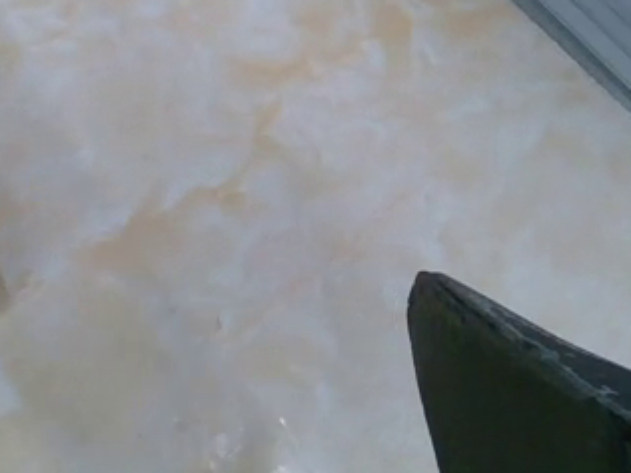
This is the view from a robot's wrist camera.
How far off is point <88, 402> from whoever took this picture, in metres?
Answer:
The z-distance from the camera to point <88, 402> is 0.224 metres.
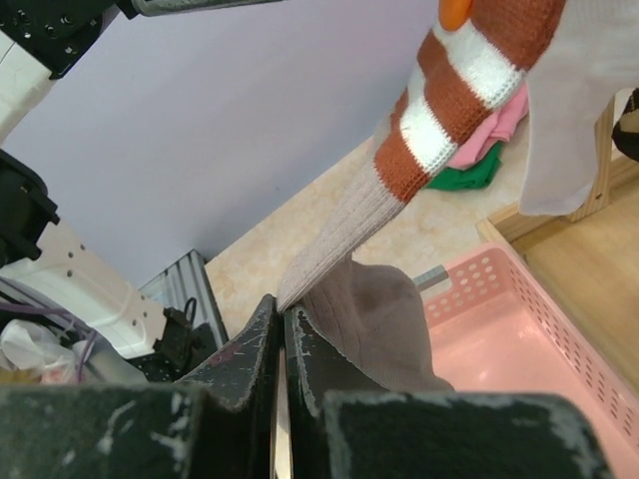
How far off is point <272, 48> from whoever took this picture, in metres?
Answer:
The z-distance from the camera to point <272, 48> is 0.719 metres.
